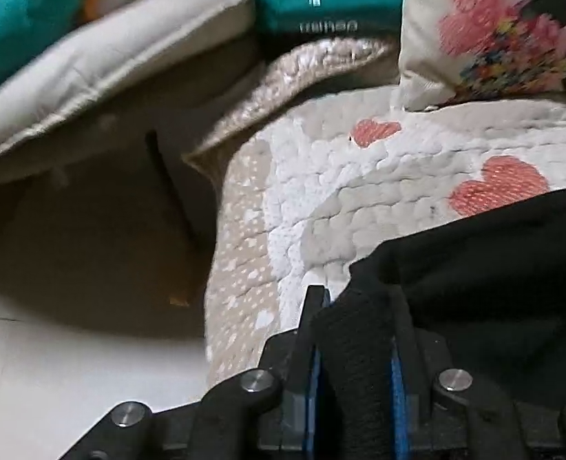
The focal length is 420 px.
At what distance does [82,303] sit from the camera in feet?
2.271

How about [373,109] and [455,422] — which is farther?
[373,109]

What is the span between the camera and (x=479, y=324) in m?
0.167

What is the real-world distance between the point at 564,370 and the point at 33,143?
0.464 m

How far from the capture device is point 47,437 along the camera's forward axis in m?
0.533

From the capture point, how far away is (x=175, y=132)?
40.3cm

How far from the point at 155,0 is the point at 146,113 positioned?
0.364 feet

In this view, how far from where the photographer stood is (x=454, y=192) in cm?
29.4

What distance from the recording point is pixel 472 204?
0.285m

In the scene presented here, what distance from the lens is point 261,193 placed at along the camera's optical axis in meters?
0.335

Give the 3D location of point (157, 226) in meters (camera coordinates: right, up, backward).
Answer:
(-0.243, 0.004, -0.791)

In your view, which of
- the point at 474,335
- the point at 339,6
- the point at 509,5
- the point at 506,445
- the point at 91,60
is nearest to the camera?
the point at 506,445

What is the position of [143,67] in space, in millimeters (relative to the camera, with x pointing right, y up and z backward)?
(-127, 137, -339)

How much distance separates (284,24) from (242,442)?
39.8 centimetres

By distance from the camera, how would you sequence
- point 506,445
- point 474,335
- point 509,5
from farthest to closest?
point 509,5 → point 474,335 → point 506,445

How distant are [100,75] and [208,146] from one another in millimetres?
122

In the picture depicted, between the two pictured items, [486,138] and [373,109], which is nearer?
[486,138]

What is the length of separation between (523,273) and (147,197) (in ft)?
2.566

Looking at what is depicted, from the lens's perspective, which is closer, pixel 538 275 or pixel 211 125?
pixel 538 275

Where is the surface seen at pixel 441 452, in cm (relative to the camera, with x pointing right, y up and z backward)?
(2.8, -4.4, -6.9)

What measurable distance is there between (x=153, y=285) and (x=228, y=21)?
1.578 ft

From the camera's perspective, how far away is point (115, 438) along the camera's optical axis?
0.241 feet

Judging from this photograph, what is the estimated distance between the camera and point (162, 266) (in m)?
0.730
